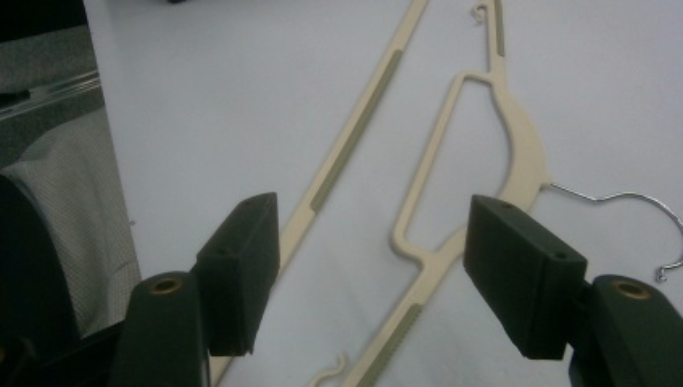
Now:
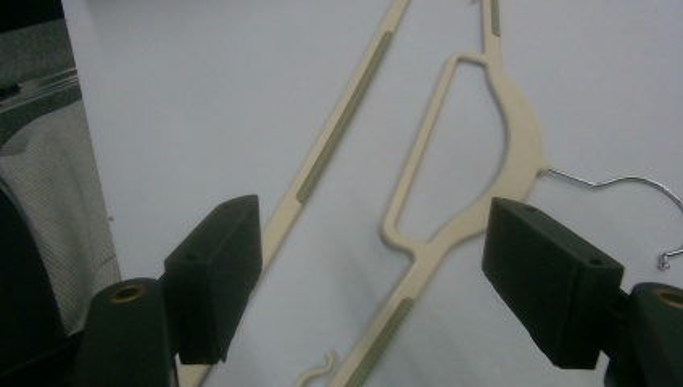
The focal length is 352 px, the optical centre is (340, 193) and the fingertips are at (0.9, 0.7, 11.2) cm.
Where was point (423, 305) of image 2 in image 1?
[431, 312]
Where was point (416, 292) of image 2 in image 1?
[424, 299]
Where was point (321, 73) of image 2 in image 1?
[334, 88]
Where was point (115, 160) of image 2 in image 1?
[136, 167]
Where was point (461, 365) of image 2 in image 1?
[467, 369]
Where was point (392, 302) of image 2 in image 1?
[401, 308]
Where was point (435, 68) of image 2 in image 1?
[443, 86]
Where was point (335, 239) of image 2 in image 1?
[347, 247]
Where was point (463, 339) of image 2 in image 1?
[469, 345]
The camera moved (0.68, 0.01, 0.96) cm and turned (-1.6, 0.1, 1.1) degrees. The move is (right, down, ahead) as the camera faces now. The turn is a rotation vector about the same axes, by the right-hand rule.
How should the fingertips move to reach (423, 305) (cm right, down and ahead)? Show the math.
In image 1: (431, 312)
Lens distortion: small
Corrected for the turn = (431, 312) rotated by (1.6, -0.1, -1.1) degrees = (432, 299)
Parallax in x = 432 - 423 = 9 px, too small to triangulate
Depth by eye ~ 16.8 cm
Right of the camera = (x - centre x) * depth / focal length = (423 - 340) * 16.8 / 352 = 4.0 cm
Down from the camera = (y - centre y) * depth / focal length = (305 - 193) * 16.8 / 352 = 5.3 cm
From the fingertips = (right, down, depth) - fingertips = (4.0, 5.3, 16.8) - (0.9, 0.7, 11.2) = (3.1, 4.6, 5.6) cm
Between the fingers? no
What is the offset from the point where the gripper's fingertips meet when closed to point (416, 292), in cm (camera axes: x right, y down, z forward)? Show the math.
In image 1: (424, 299)
Lens distortion: small
Corrected for the turn = (424, 299) rotated by (1.6, -0.1, -1.1) degrees = (425, 287)
Parallax in x = 425 - 416 = 9 px, too small to triangulate
Depth by eye ~ 16.7 cm
Right of the camera = (x - centre x) * depth / focal length = (416 - 340) * 16.7 / 352 = 3.6 cm
Down from the camera = (y - centre y) * depth / focal length = (292 - 193) * 16.7 / 352 = 4.7 cm
From the fingertips = (right, down, depth) - fingertips = (3.6, 4.7, 16.7) - (0.9, 0.7, 11.2) = (2.7, 4.0, 5.5) cm
Between the fingers? no
